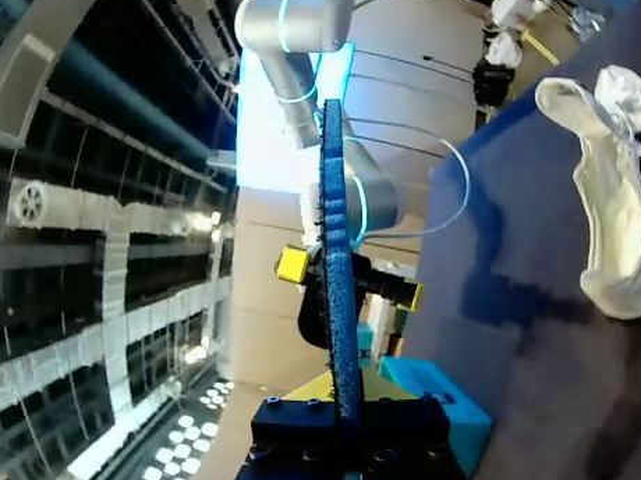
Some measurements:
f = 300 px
Measure the straight-line distance from the point at 421,92 to the point at 211,294.
[a] 35.4 ft
[b] 12.3 ft
[c] 59.9 ft
[d] 20.9 ft
=> d
As seen in the photo, which lies farther from the camera: the point at 211,294 or the point at 397,130?
[a] the point at 211,294
[b] the point at 397,130
=> a
So which is further, the point at 477,199 or the point at 368,100?
[a] the point at 368,100
[b] the point at 477,199
=> a
Could you estimate how far the point at 439,212 is from the camera?
[a] 3.0 ft
[b] 1.5 ft
[c] 0.7 ft
=> a
how far the point at 368,100 from the point at 477,199
[a] 4.0 ft
[b] 5.9 ft
=> b
Between the point at 180,411 and the point at 421,92, which is at greater depth?
[a] the point at 421,92
[b] the point at 180,411
=> b
